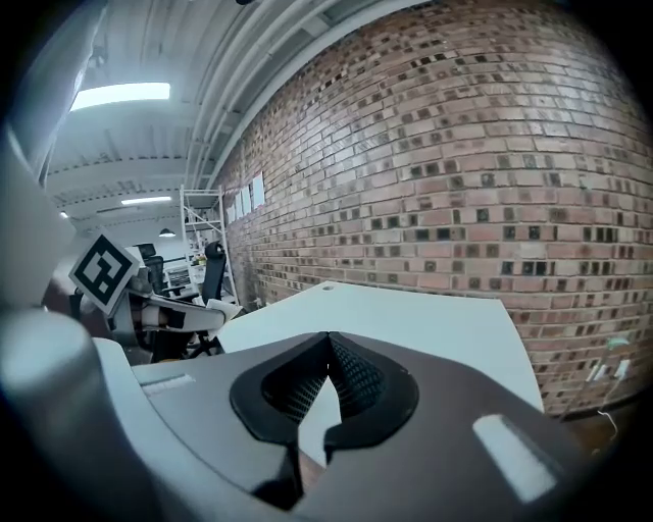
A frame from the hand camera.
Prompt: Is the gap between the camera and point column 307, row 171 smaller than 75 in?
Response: yes

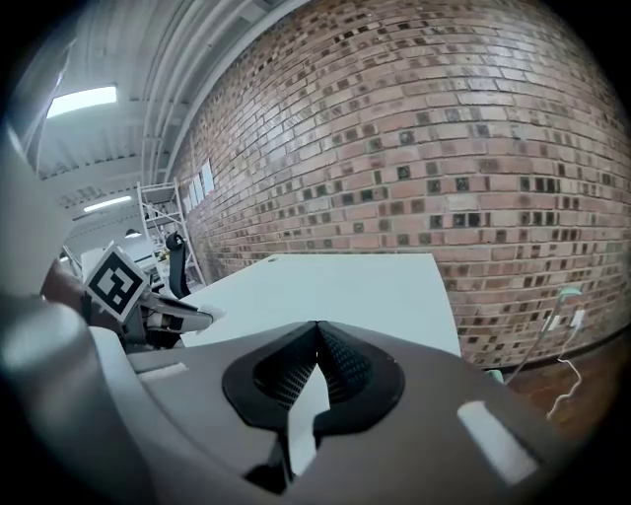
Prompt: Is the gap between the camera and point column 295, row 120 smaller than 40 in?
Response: yes

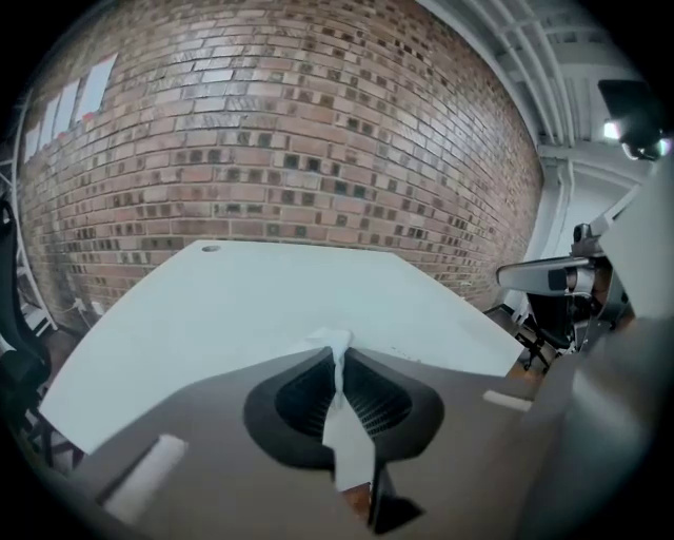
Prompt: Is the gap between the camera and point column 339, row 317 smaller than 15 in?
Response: yes

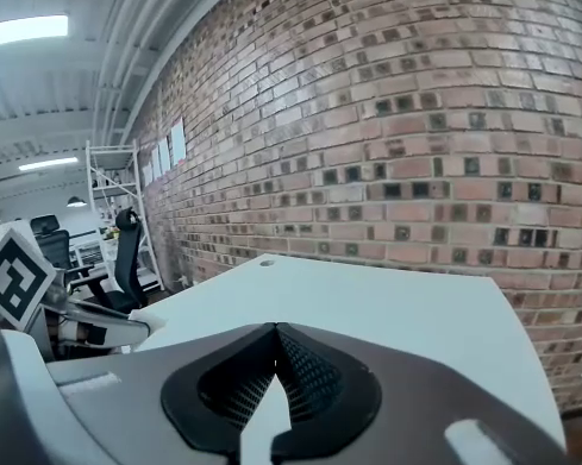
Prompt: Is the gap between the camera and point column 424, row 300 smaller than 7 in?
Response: no

